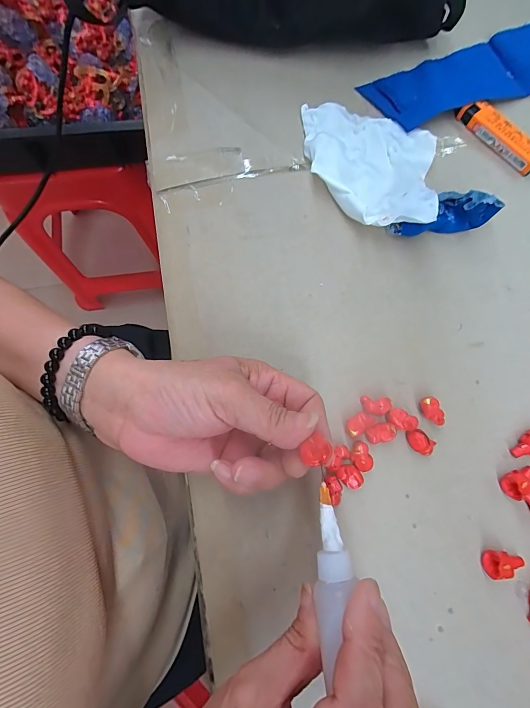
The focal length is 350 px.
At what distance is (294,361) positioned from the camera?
26.9 centimetres

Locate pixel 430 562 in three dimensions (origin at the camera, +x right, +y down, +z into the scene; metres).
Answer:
(0.114, 0.144, 0.240)

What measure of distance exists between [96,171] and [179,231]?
1.369 feet

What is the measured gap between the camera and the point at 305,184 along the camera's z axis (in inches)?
11.49

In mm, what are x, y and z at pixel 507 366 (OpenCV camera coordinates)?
(188, 10, 270)

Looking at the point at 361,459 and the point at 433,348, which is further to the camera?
the point at 433,348

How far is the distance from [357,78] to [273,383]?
29.8 cm

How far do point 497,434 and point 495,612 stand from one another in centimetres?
11.8

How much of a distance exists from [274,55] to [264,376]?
12.03 inches

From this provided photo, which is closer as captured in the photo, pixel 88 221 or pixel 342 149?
pixel 342 149

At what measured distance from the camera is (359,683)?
0.13m

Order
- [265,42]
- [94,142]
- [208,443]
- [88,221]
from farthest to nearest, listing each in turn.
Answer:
[88,221], [94,142], [265,42], [208,443]

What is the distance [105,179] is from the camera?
0.61 metres

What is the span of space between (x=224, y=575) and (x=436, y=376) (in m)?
0.21

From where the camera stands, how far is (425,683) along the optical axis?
0.740 feet

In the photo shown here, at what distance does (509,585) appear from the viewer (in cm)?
23.8

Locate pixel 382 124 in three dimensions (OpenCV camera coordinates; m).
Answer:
(0.103, -0.200, 0.304)

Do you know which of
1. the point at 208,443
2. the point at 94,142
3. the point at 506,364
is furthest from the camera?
the point at 94,142

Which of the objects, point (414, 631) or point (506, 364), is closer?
point (414, 631)

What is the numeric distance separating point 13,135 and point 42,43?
14.4 centimetres

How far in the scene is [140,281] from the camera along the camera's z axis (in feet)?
2.93

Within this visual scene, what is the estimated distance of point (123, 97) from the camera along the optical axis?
537 millimetres

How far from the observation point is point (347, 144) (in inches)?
11.64
